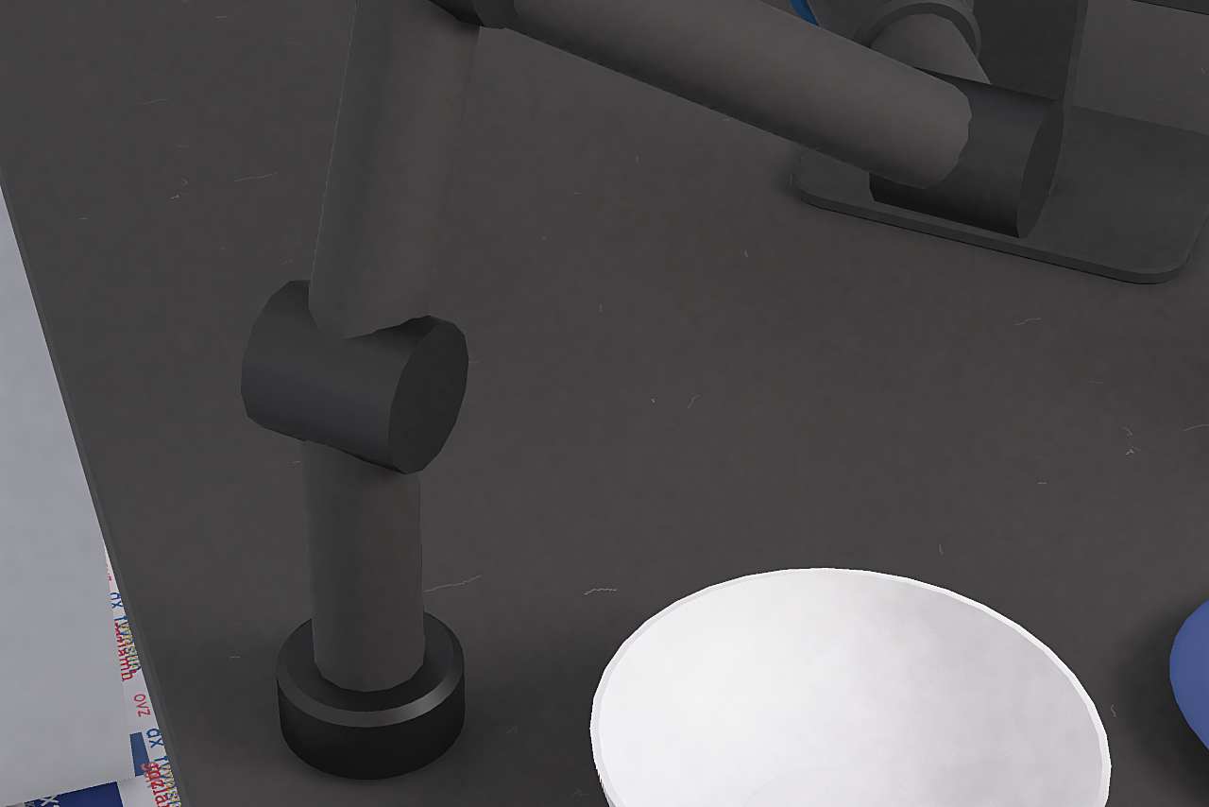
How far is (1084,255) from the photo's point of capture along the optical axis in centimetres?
116.3

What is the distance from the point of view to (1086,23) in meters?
1.422

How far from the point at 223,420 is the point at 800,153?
0.399m

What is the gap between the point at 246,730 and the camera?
86.9 cm

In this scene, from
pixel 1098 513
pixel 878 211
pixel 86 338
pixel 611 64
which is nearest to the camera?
pixel 611 64

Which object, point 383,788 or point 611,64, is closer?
point 611,64

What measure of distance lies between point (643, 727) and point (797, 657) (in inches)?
2.99

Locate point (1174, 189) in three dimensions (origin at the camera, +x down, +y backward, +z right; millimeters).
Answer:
(-118, -1224, 314)

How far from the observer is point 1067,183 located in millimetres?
1226

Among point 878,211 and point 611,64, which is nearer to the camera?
point 611,64

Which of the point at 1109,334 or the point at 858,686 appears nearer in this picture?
the point at 858,686

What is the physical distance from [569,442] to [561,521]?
59 mm

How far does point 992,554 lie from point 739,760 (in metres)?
0.181

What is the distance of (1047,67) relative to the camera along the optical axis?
46.24 inches

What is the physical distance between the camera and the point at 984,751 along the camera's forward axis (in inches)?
33.23

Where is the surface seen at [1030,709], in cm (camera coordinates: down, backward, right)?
(11.5, -83.7, 16.0)

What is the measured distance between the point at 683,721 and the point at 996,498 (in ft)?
0.748

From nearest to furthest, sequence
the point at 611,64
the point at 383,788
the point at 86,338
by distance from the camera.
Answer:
the point at 611,64
the point at 383,788
the point at 86,338

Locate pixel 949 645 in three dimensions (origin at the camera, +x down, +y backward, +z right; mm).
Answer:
(94, -861, 134)

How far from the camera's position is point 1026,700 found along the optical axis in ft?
2.752

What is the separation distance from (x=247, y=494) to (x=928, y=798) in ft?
1.112

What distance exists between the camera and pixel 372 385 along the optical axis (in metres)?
0.748

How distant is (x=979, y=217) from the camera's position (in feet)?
2.788
